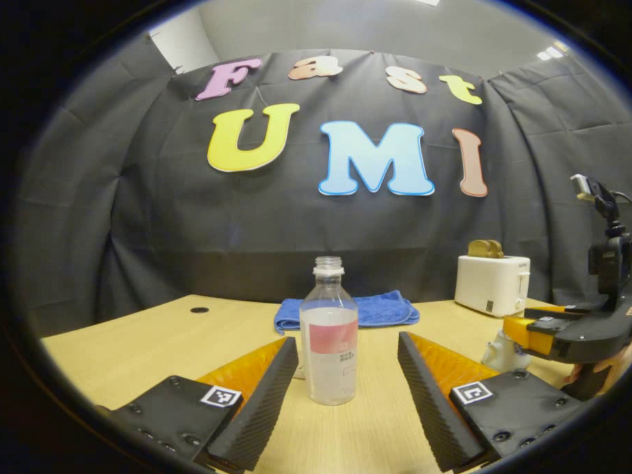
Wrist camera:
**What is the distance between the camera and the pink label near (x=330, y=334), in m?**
The depth is 0.19 m.

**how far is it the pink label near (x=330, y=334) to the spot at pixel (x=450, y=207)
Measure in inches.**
I get 27 in.

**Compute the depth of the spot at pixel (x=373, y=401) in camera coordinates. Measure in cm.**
Its depth is about 19 cm.

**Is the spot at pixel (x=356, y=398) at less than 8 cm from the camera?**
No

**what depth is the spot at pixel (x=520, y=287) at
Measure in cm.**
About 35 cm.

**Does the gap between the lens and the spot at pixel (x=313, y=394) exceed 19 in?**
No

